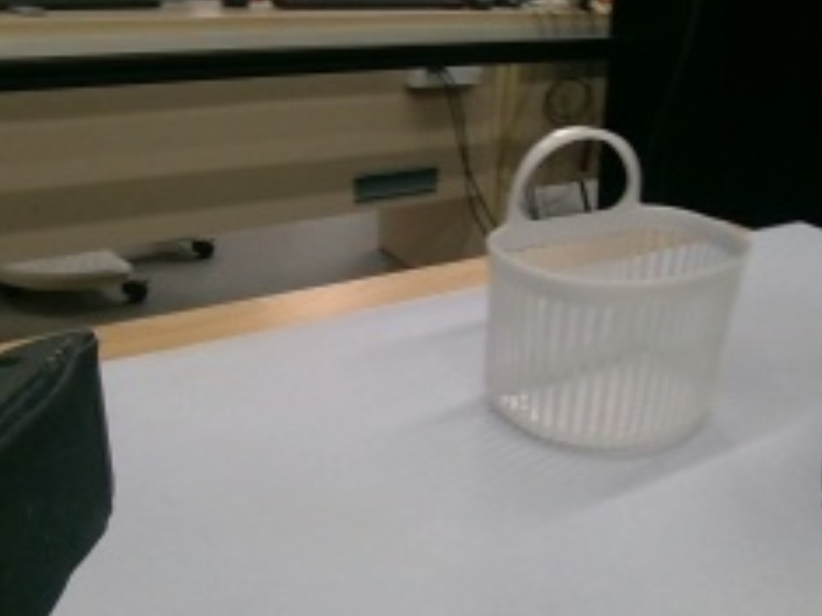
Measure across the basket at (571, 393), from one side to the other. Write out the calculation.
Real size ≈ 11.7 cm
Edge pixels: (492, 264), (726, 323)
Size in the image = √((726 - 492)² + (323 - 264)²) = 241 px
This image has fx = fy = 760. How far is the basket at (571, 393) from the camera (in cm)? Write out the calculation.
Depth = focal length × real size / size in the image = 760 × 11.7 / 241 = 36.9 cm
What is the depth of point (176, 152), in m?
1.466
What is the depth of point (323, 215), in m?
1.668
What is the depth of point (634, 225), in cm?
43.0
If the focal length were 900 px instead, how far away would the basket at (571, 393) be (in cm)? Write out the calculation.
Depth = focal length × real size / size in the image = 900 × 11.7 / 241 = 43.7 cm
